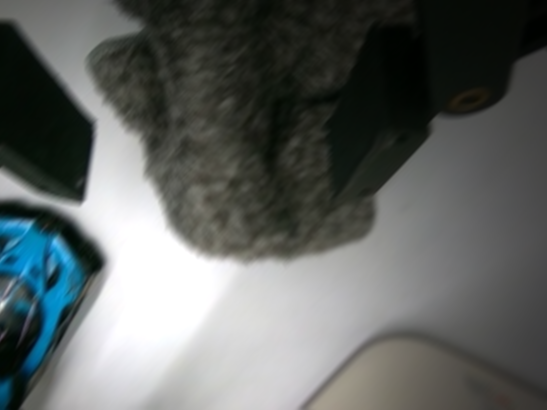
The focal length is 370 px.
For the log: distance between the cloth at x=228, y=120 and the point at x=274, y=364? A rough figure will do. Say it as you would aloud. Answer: nineteen centimetres
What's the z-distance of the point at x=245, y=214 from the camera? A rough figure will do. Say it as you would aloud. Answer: eleven centimetres
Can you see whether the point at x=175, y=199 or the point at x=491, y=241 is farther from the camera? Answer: the point at x=491, y=241
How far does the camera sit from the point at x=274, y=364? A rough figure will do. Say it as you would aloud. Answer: twenty-three centimetres
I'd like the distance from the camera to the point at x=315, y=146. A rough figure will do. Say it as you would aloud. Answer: thirteen centimetres
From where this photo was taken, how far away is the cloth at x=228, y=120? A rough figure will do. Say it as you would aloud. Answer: nine centimetres
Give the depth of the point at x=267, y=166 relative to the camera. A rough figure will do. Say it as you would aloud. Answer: twelve centimetres
